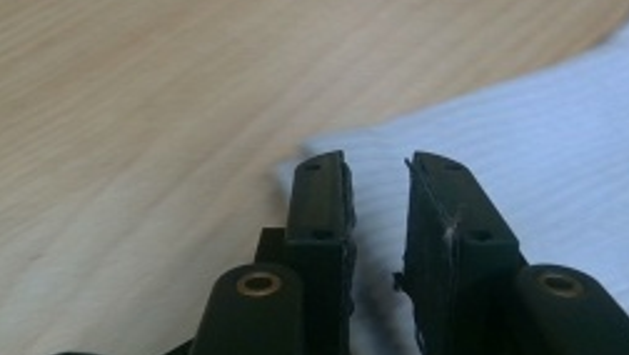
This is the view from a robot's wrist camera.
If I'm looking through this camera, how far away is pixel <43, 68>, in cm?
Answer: 15.5
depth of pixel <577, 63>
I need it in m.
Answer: 0.159
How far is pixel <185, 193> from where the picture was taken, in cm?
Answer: 14.2
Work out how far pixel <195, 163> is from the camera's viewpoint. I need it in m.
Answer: 0.145
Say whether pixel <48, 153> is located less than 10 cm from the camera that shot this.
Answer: nope
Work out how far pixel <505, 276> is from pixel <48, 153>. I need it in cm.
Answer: 12.1
